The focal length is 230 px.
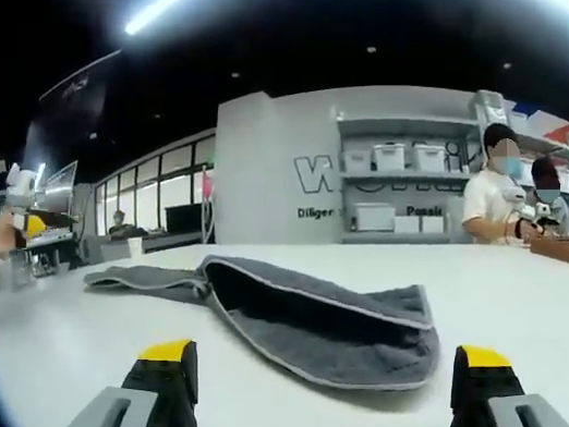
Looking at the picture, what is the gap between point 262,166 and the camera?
289.8 cm

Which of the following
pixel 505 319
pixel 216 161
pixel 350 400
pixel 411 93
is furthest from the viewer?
pixel 216 161

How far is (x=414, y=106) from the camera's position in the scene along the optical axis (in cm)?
232.7

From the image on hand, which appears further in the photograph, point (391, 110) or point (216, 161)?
point (216, 161)

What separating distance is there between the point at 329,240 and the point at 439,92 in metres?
2.465

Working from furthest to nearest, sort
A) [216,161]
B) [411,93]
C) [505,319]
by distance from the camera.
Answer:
[216,161] → [411,93] → [505,319]

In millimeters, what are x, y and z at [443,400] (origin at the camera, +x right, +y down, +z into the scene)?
(106, 127, 90)

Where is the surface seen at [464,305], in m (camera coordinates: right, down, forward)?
(0.252, 0.125, 0.233)

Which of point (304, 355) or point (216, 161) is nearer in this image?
point (304, 355)

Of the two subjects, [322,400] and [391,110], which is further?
[391,110]

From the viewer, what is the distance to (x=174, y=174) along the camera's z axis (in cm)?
436.6

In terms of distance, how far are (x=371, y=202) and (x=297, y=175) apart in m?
0.952

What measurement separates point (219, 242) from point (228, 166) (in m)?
1.040

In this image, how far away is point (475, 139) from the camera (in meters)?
2.000

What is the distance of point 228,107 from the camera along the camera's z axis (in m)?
3.069

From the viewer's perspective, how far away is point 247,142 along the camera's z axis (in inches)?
116.93

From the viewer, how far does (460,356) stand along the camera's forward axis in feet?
0.221

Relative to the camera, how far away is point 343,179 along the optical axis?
2.634m

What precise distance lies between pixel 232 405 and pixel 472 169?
299.1cm

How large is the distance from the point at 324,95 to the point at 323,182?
1.207 m

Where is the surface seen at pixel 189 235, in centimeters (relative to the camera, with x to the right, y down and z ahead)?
(-124.7, 25.7, 282.2)

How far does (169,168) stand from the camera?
444.3 centimetres

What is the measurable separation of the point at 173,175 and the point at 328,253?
14.645 feet
